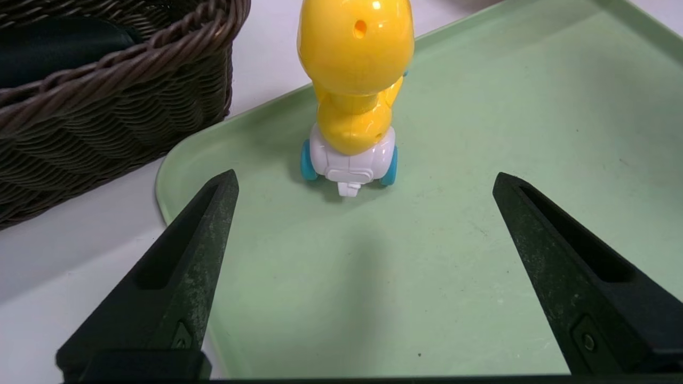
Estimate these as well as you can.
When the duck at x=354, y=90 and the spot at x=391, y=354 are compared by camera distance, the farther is the spot at x=391, y=354.
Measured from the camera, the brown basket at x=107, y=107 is 15.0 centimetres away.
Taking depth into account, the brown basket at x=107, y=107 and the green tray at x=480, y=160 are 20.8 centimetres apart.
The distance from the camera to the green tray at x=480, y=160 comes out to 22.4 centimetres.
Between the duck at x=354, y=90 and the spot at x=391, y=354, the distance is 13.0 centimetres.
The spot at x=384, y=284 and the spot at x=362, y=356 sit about 3.9 centimetres from each other.
